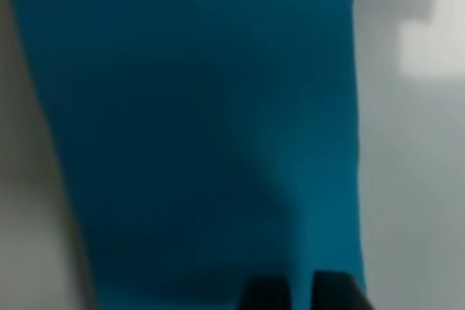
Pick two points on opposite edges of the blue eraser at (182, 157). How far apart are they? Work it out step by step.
Real span ≈ 5.1 cm
Endpoints: (59, 162), (358, 151)
Span in the image = √((358 - 59)² + (162 - 151)²) = 299 px
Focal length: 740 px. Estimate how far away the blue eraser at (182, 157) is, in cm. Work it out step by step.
Distance = focal length × real span / span in the image = 740 × 5.1 / 299 = 12.6 cm
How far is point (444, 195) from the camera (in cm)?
13.8
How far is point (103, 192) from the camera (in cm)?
12.8
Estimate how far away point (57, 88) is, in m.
0.12
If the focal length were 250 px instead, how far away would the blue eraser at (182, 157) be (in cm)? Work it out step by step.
Distance = focal length × real span / span in the image = 250 × 5.1 / 299 = 4.3 cm
